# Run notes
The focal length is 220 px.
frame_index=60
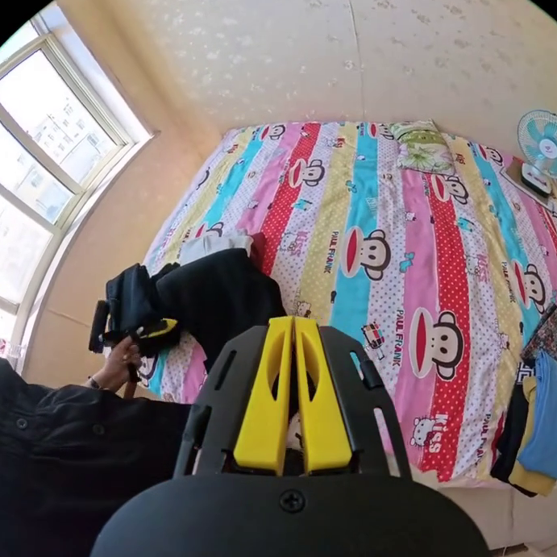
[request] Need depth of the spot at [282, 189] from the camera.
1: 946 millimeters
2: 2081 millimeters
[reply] 1
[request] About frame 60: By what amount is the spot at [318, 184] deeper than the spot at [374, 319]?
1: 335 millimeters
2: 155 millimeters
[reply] 1
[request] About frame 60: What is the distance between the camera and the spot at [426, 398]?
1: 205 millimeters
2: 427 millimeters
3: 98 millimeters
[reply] 2
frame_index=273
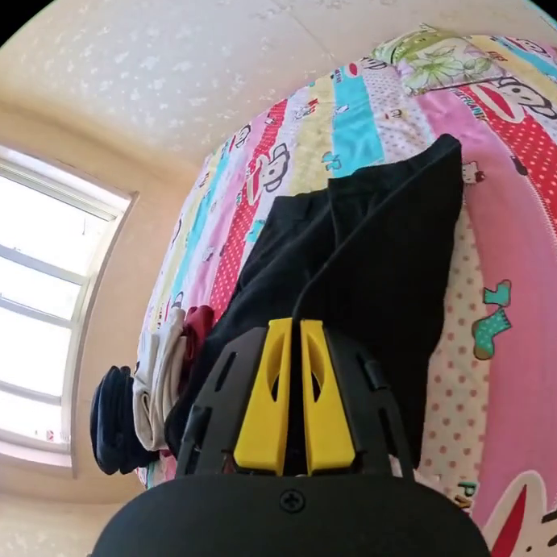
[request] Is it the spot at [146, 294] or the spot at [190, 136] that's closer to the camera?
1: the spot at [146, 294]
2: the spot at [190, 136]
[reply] 2
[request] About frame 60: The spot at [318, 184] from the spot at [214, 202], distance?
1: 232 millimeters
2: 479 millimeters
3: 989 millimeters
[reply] 2
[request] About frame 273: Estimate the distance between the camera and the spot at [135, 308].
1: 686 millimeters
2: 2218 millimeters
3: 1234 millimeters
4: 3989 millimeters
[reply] 3
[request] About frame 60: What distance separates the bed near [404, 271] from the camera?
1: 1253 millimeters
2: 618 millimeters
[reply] 2
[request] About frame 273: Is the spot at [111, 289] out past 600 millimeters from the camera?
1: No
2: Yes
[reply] 2
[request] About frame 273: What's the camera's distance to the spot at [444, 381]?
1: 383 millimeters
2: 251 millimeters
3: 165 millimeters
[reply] 3
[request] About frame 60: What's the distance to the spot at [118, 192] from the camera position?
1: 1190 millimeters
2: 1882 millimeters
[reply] 1
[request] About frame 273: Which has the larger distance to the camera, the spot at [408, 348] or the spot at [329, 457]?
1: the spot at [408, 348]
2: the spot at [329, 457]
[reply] 1
